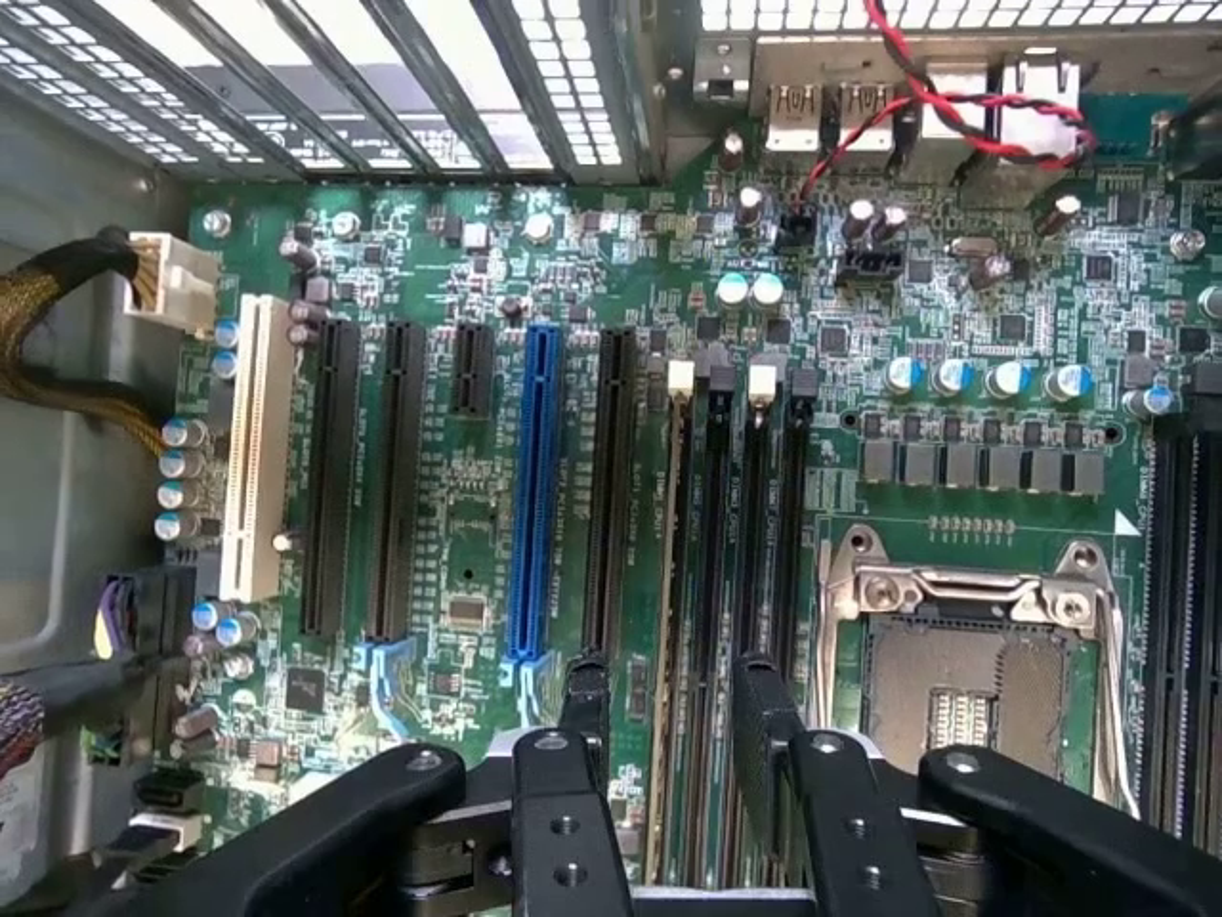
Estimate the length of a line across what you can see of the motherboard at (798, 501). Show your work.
Real size ≈ 27.6 cm
Endpoints: (171, 557), (1156, 470)
Apparent size = √((1156 − 171)² + (557 − 470)²) = 989 px
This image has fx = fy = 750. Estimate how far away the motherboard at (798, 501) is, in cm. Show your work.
Distance = focal length × real size / apparent size = 750 × 27.6 / 989 = 20.9 cm
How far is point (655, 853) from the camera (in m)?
0.202
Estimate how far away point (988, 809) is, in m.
0.089
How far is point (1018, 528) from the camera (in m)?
0.195
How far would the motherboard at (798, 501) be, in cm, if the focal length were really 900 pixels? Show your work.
Distance = focal length × real size / apparent size = 900 × 27.6 / 989 = 25.1 cm
